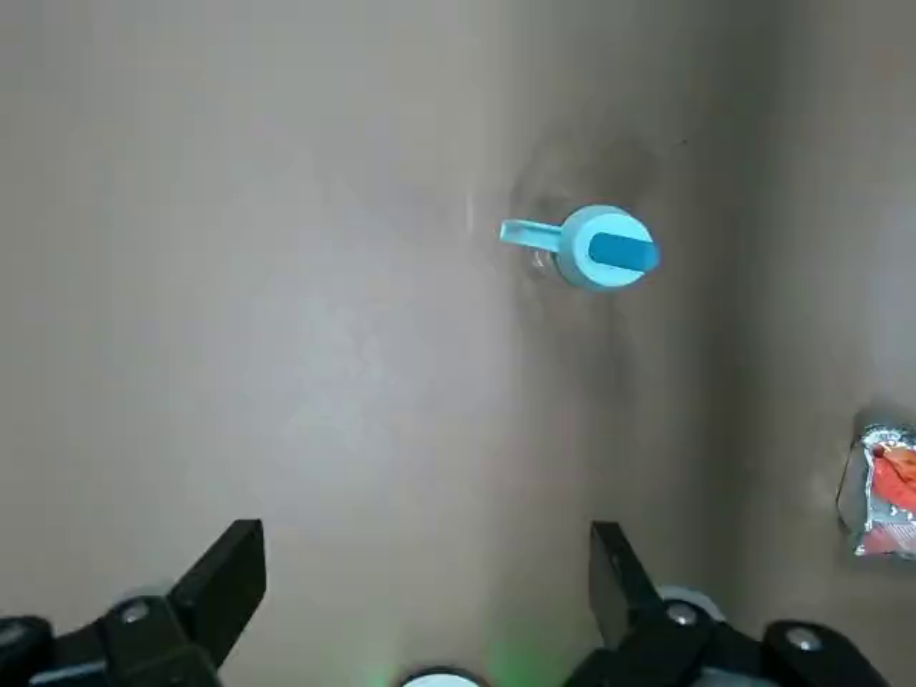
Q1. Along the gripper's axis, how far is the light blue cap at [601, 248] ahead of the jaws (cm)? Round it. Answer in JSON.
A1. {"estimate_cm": 26}

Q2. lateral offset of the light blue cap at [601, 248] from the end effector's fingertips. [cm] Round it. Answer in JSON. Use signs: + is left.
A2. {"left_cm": -11}

